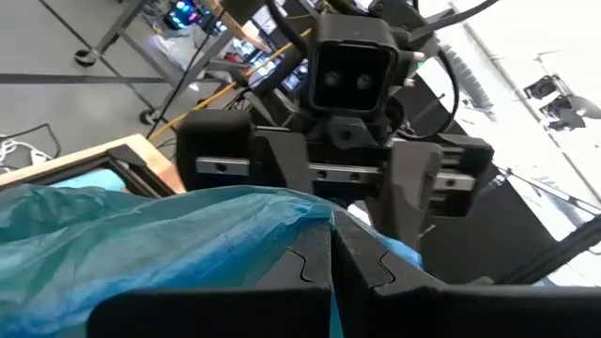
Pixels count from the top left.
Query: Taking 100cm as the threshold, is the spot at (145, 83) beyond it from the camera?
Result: yes
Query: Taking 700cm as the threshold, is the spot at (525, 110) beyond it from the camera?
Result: no
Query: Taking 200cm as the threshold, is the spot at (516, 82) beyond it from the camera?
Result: yes
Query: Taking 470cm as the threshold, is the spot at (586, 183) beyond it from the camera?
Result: no
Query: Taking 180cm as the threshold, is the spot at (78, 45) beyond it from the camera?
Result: yes
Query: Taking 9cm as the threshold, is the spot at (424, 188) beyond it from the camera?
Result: yes
